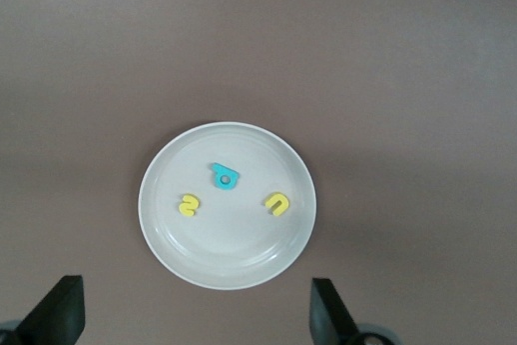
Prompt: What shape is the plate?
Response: Round.

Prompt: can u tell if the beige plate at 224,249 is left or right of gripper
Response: Right.

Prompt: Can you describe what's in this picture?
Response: A white plate holding one blue and two yellow letter- or number-shaped pieces sits on a plain brownish-grey surface, with dark gripper fingers at the bottom edge.

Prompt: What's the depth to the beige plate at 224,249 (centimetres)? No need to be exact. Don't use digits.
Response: Forty-six centimetres.

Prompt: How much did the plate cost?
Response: The photo can't tell me that.

